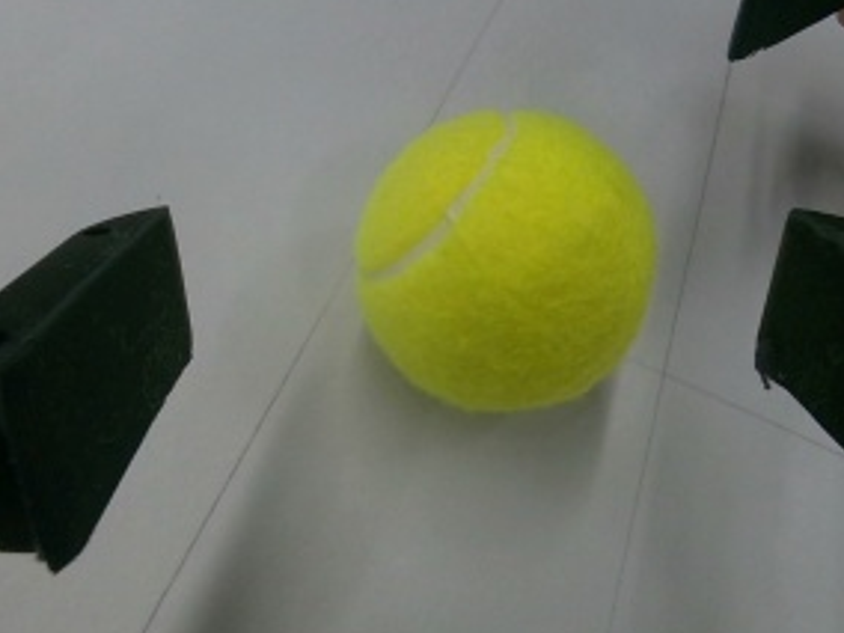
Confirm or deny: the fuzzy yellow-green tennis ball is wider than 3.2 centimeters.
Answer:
Yes.
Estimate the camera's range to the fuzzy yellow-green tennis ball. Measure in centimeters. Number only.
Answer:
11.8
